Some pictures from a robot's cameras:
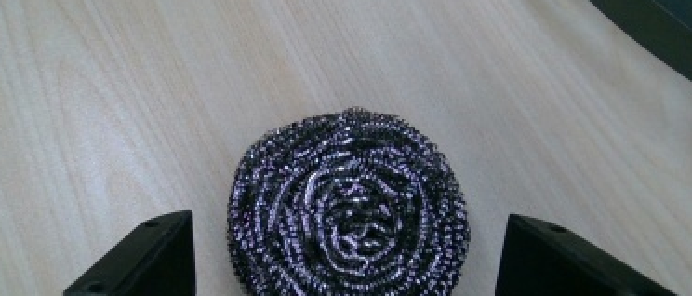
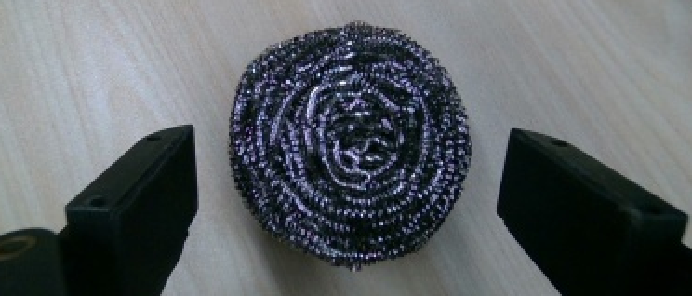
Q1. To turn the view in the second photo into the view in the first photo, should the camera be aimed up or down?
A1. up

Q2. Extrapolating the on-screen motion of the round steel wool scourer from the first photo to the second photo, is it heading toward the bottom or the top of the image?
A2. the top

